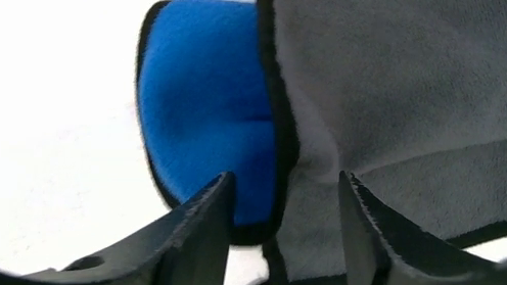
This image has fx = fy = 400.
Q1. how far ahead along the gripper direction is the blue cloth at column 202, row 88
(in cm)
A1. 4.2 centimetres

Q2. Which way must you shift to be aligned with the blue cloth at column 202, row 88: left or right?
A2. left

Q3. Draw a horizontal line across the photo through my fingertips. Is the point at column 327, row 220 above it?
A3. no

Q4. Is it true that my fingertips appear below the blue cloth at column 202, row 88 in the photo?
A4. yes

